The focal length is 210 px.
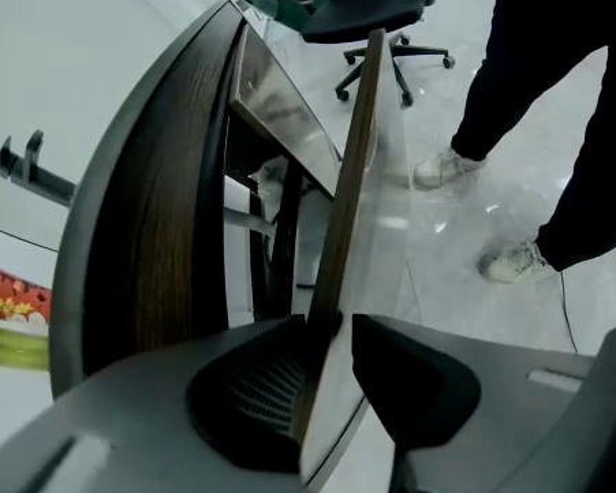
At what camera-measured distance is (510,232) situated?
496mm

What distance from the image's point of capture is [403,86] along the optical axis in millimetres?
726

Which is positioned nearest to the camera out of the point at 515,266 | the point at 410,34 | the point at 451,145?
the point at 515,266

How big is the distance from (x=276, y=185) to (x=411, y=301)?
2.195 feet

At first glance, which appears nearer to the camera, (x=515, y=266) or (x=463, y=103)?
(x=515, y=266)

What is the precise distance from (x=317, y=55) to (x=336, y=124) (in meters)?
0.895

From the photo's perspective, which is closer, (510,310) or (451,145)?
(510,310)

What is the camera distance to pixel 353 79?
0.882m

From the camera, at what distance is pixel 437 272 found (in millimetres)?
623

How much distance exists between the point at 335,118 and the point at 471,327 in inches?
45.70

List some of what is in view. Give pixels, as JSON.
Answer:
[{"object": "office chair", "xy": [391, 21]}, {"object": "cabinet door", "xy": [354, 144]}]

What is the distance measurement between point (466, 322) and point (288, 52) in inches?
95.94

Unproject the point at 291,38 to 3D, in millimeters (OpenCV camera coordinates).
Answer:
(-239, -2185, 1554)

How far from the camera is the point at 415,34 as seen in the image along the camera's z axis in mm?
765

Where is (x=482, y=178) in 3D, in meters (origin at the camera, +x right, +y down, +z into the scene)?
(0.628, -0.232, 0.562)

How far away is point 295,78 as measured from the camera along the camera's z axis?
130.7 cm

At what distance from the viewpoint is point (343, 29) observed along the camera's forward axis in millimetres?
514

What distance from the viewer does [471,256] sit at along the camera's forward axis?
565 mm
